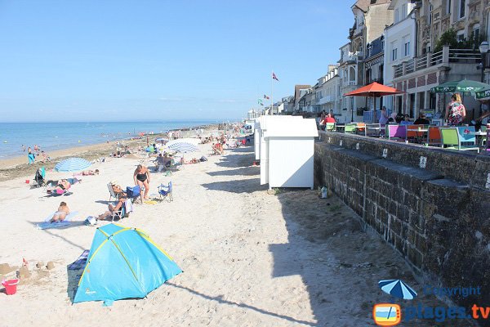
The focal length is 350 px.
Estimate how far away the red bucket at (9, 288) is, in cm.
606.2
